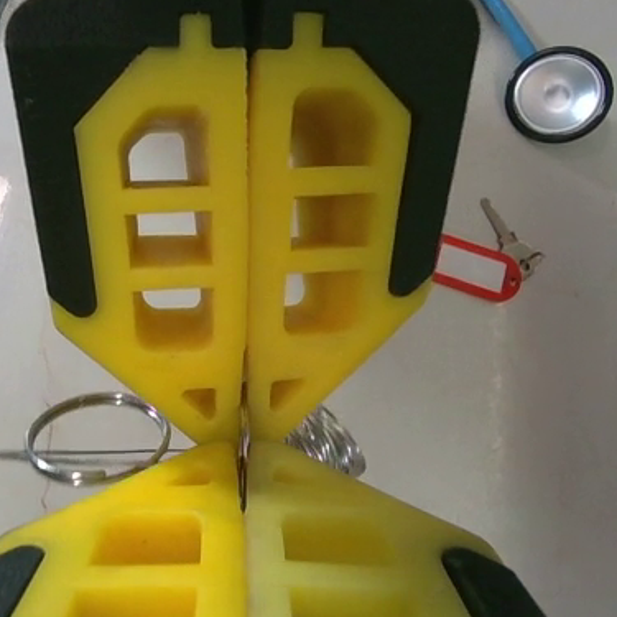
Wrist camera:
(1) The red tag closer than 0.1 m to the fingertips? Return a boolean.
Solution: false
